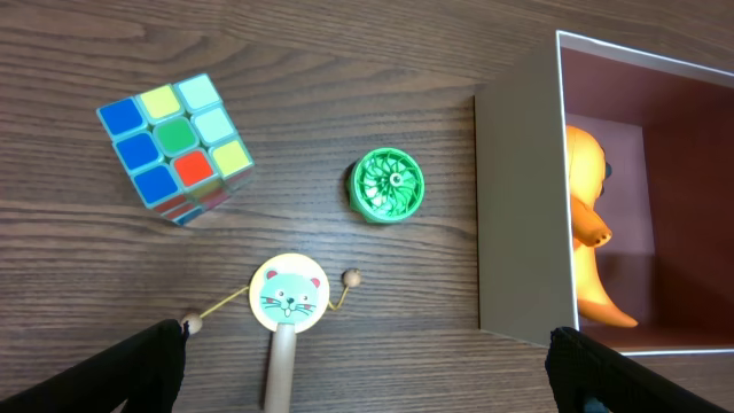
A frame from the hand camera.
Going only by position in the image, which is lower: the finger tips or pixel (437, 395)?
pixel (437, 395)
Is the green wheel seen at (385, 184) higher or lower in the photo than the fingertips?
higher
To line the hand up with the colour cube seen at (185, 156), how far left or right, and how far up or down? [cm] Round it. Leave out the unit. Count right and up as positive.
[-9, 1]
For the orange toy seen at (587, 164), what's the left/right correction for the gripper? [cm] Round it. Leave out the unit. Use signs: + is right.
15
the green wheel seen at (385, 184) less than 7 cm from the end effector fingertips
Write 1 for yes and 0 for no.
0
